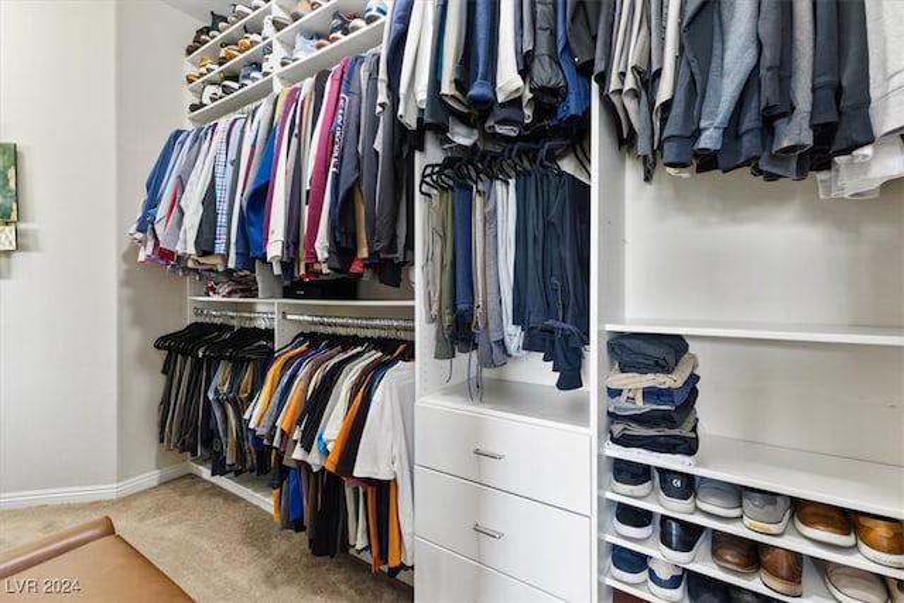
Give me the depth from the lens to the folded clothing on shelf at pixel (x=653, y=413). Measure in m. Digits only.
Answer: 1.49
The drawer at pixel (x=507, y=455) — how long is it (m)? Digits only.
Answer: 0.59
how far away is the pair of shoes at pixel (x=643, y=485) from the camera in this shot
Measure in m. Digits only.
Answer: 1.53
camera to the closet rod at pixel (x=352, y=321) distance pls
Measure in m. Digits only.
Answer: 2.52
